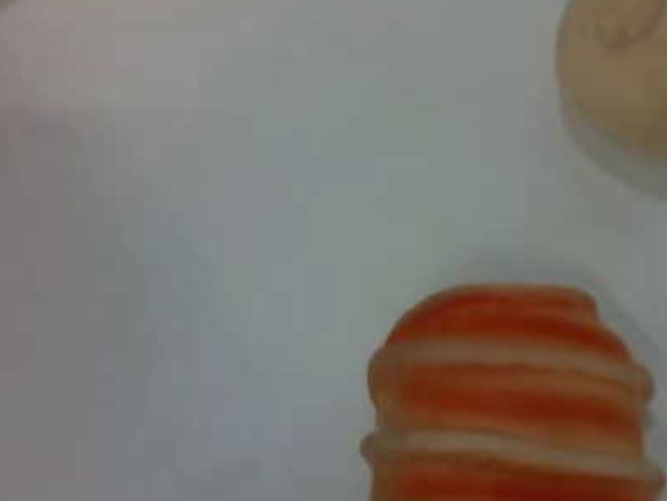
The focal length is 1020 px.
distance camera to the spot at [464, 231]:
10 in
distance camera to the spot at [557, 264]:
10 in
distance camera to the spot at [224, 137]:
11 in
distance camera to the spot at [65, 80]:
11 in
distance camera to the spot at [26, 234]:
11 in
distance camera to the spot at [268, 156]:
11 in
